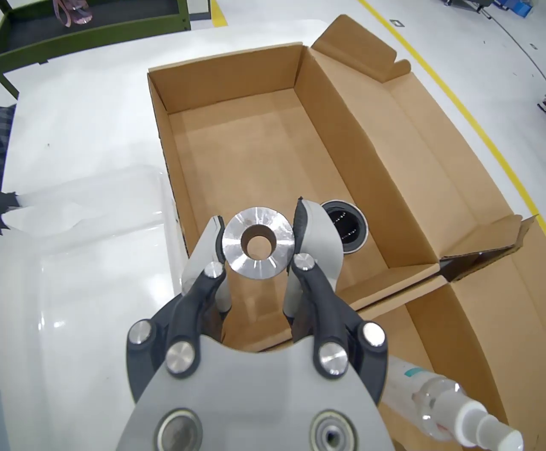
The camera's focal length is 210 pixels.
Prompt: Which one is less deep in the scene, the black bearing at x=345, y=231 or point x=132, y=32? Reply in plain English.
Response: The black bearing at x=345, y=231 sits closer.

Prompt: Which one is less deep in the scene, point x=138, y=92 or point x=143, y=256? Reply in plain English.
Response: Point x=143, y=256 sits closer.

Prompt: Which one is less deep in the scene, point x=108, y=270 or point x=470, y=280? Reply in plain English.
Response: Point x=470, y=280 sits closer.

Prompt: How far are point x=470, y=280 and the black bearing at x=345, y=231 from each other? In cm, please. Reply in plain English.
Response: approx 13.8 centimeters

